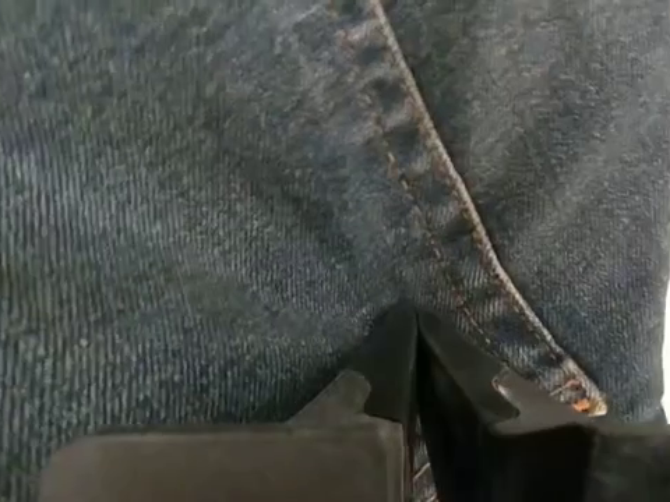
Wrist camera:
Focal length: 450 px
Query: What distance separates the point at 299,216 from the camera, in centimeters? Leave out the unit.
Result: 10.0
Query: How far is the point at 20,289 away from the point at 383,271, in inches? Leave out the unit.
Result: 2.7
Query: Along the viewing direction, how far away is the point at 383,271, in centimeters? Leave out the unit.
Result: 10.4
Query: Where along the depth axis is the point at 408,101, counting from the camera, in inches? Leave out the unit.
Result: 4.1
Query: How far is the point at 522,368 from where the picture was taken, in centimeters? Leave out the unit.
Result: 10.9
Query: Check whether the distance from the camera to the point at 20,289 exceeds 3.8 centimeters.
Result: yep
